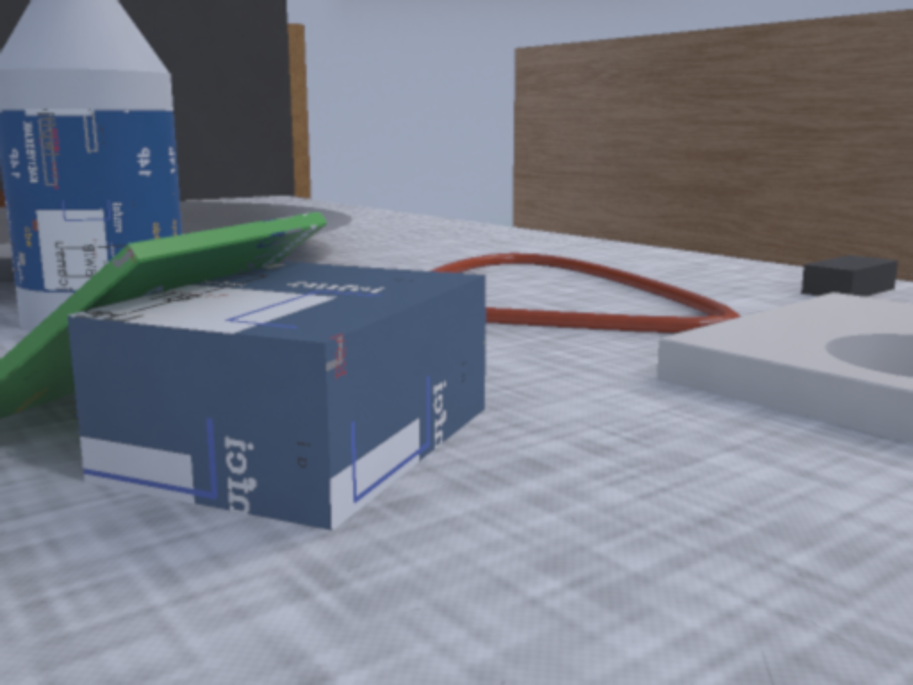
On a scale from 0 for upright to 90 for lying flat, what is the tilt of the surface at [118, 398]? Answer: approximately 0 degrees
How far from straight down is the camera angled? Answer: approximately 76 degrees
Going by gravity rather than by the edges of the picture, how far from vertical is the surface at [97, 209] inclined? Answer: approximately 0 degrees
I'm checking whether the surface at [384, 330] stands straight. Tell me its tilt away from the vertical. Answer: approximately 1 degree
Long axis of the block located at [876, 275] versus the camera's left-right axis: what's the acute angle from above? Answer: approximately 41 degrees
